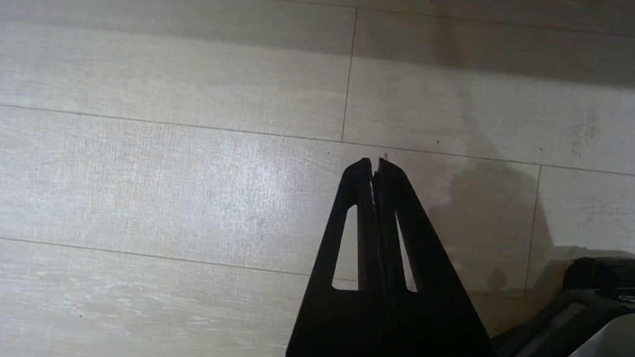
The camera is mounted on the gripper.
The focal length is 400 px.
In this image, the depth of point (387, 30) is roughly 57 centimetres.
Relative to the camera, point (48, 164) sits at a depth of 60 centimetres.
The Euclidean distance from point (620, 24) to point (232, 80) measures 56 centimetres.
From where the picture was taken, point (588, 264) is about 50 centimetres away.
Point (473, 269) and point (387, 30) sit about 36 centimetres from each other.
